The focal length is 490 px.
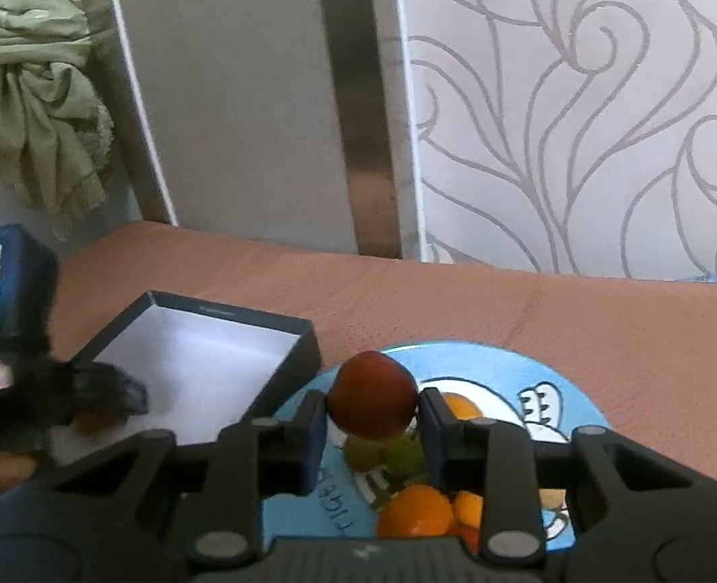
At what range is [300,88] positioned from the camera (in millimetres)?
473

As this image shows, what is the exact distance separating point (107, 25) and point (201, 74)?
16.2 cm

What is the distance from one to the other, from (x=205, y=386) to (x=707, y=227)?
0.507 meters

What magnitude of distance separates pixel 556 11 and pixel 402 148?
208mm

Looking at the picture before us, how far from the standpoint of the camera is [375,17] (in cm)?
39.4

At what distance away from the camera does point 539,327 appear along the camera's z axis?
1.222 ft

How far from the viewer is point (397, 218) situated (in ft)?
1.665

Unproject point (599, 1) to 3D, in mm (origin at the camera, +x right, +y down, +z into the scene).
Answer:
(218, -262, 358)

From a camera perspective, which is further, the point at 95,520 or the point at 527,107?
the point at 527,107

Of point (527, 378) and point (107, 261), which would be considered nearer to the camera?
point (527, 378)

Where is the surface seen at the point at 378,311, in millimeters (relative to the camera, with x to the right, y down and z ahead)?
(17, 16, 420)

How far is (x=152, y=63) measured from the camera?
525mm

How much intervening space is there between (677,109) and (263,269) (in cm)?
44.4

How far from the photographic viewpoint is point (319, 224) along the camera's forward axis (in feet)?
1.844

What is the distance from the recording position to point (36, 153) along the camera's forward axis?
52.6 cm

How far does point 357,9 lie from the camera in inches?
15.53

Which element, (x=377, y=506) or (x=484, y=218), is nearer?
(x=377, y=506)

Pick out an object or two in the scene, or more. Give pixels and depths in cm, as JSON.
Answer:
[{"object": "blue plate", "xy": [494, 360], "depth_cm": 31.4}, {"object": "red fruit", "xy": [371, 395], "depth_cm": 12.9}]
